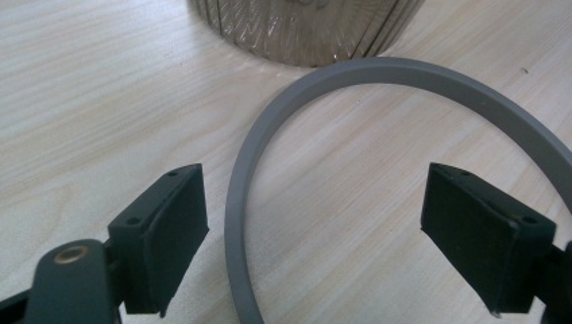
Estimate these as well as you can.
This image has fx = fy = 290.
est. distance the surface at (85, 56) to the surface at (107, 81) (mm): 23
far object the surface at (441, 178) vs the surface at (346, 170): surface at (346, 170)
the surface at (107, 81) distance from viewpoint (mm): 163
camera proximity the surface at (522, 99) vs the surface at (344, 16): surface at (344, 16)
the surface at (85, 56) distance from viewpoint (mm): 168
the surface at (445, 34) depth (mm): 232
